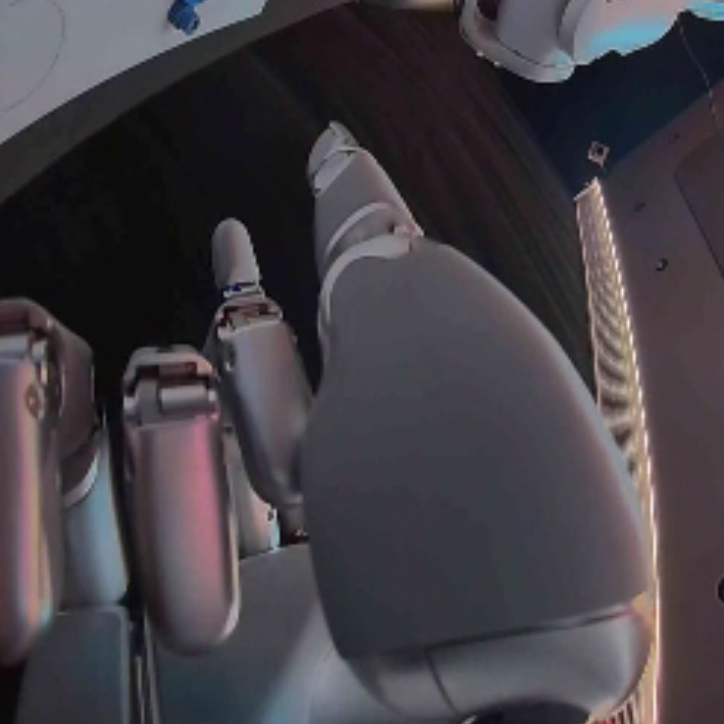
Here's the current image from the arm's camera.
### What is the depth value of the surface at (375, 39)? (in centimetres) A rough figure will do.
136

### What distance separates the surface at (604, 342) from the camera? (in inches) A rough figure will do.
72

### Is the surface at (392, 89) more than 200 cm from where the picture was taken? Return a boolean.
False

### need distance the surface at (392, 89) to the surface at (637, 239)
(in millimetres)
1740

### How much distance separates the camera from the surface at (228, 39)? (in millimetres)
375

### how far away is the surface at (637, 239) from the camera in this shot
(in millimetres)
2040

